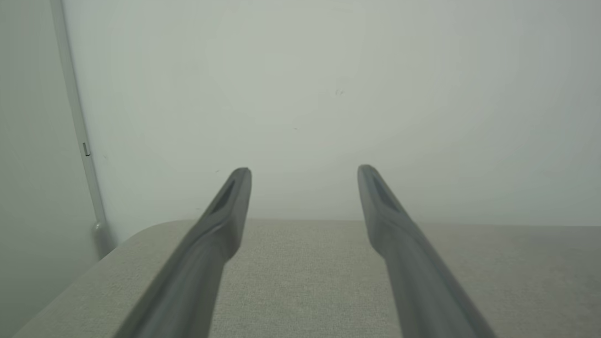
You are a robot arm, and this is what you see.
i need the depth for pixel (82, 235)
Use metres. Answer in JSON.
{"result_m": 0.740}
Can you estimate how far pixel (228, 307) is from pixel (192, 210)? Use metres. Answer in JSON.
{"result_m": 0.490}
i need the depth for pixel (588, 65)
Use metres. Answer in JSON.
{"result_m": 0.564}
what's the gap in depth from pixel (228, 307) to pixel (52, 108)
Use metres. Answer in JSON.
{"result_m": 0.290}
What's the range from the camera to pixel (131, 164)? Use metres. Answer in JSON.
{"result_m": 0.751}
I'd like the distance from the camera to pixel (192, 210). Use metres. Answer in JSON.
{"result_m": 0.778}
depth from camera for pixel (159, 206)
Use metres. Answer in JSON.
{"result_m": 0.787}
